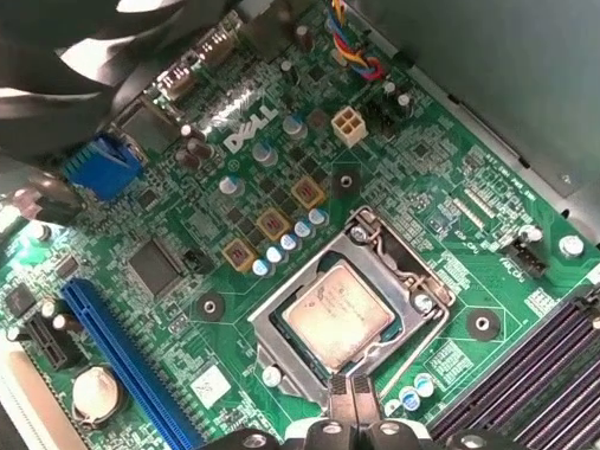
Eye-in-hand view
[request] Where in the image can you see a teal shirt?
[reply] I'd need a view that shows the teal shirt, and this one doesn't.
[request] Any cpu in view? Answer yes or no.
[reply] Yes
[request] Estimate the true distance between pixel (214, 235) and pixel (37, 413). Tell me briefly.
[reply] Approximately 97 mm.
